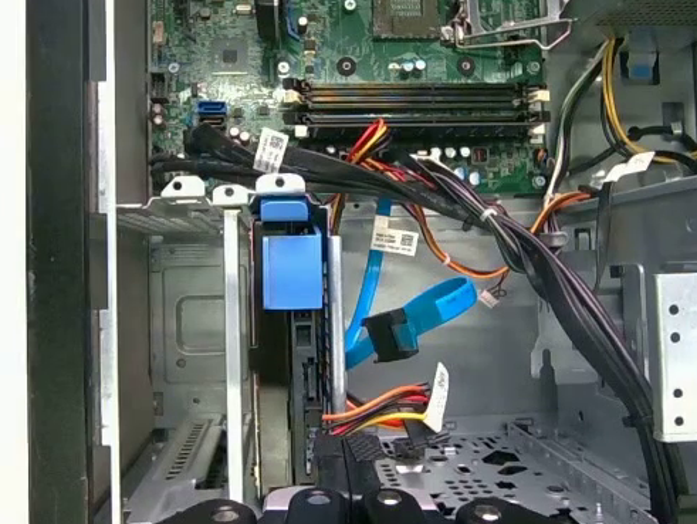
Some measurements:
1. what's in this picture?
The inside of an open desktop computer case, with a green circuit board at the top, bundles of cables, a blue plastic part and black gripper fingers at the bottom edge.
2. Who's closer to the camera, the spot at <410, 119> or the spot at <63, 19>?
spot at <63, 19>
3. What distance is the spot at <162, 169> from the camera at? (in centimeters) No need to be exact. Leave out the unit.
30
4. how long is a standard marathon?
About 42.2 km, or 26.2 miles.
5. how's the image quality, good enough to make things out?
It's a bit soft and low-res, but bright enough to make out the main parts.
6. Which has the larger depth value, the spot at <361, 453> or the spot @ <300, 367>?
spot @ <300, 367>
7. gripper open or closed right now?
Looks closed or nearly closed
8. Please verify whether the lens is less than 80 centimetres from the spot at <561, 36>.
yes
